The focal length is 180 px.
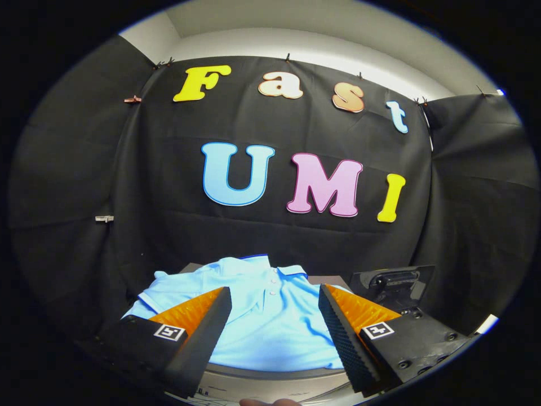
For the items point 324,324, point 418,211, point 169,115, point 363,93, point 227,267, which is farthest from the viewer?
point 418,211

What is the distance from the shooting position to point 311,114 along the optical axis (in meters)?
0.814

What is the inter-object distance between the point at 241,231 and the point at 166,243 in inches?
15.18

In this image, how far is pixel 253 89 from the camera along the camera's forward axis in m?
0.768

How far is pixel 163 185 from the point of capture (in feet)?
2.470

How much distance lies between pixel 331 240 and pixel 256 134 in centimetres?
68.6

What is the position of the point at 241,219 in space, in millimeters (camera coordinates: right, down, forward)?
(-129, 81, 812)

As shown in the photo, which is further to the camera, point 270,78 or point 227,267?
point 270,78

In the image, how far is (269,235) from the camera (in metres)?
0.835

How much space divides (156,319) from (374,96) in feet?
4.465

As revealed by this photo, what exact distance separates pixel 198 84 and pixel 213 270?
99.2 cm

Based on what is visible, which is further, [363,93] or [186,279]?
[363,93]

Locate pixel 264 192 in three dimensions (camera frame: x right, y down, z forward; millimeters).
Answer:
(-29, -53, 819)

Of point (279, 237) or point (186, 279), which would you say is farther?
point (279, 237)

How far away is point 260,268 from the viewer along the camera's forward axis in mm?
354

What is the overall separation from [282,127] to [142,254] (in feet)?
3.308

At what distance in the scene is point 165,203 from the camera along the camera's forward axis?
2.500 feet

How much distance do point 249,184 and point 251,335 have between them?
0.700m

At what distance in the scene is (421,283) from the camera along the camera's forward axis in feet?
1.310

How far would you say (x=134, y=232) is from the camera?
73.9 centimetres

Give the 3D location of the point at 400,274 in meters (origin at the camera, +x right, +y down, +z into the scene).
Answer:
(0.375, 0.234, 0.398)

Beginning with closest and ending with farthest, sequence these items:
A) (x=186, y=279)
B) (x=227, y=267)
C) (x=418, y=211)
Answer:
(x=186, y=279)
(x=227, y=267)
(x=418, y=211)

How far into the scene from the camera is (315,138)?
0.825 m
